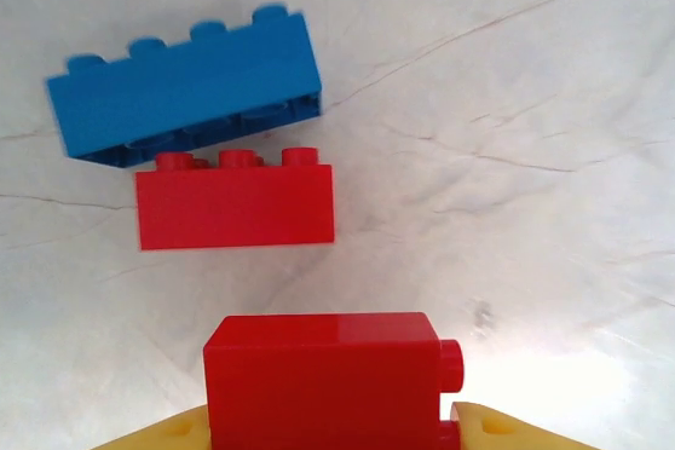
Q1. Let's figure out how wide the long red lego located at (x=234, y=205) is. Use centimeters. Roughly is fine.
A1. Roughly 2 centimeters

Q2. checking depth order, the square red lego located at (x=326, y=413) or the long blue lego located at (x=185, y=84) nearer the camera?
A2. The square red lego

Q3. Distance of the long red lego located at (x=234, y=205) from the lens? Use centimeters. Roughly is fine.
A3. Roughly 11 centimeters

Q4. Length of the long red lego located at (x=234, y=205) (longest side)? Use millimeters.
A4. Roughly 47 millimeters

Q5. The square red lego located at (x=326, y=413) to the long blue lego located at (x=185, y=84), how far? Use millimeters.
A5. Roughly 82 millimeters

